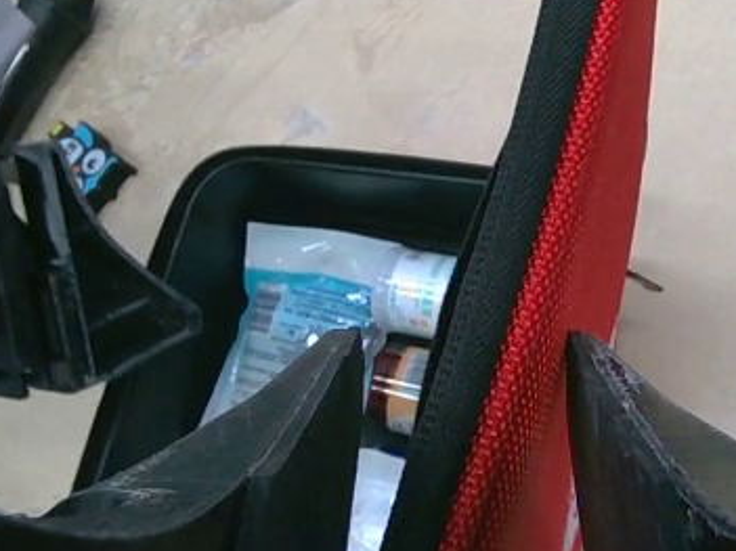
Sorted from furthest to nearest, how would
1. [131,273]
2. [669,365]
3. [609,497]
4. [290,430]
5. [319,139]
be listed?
[319,139] > [669,365] > [131,273] > [290,430] > [609,497]

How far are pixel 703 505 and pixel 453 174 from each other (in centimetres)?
32.8

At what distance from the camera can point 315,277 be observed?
1.531 feet

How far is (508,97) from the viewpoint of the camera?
0.488 metres

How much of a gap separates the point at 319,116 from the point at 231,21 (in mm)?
113

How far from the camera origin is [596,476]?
3.22 inches

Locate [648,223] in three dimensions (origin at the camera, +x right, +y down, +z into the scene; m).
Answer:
(0.151, -0.028, 0.430)

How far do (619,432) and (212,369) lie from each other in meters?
0.395

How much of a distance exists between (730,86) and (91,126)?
16.86 inches

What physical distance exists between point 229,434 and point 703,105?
16.25 inches

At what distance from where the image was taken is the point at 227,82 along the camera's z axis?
57.2 centimetres

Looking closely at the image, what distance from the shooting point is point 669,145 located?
44.0 cm

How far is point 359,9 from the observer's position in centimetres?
55.1

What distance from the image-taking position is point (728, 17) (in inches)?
17.72

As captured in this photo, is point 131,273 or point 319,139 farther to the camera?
point 319,139

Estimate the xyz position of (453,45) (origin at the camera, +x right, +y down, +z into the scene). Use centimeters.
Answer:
(5.4, -14.6, 51.4)

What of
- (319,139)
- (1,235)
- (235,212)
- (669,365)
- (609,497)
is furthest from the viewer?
(319,139)

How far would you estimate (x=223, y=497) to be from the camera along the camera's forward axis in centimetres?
7.6

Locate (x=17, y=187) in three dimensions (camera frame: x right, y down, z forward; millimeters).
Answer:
(-134, -34, 337)

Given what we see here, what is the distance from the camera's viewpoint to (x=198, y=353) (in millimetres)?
462

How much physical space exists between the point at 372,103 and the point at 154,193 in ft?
0.519

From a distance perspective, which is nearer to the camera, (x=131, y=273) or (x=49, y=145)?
(x=49, y=145)

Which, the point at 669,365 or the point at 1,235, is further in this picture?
the point at 669,365
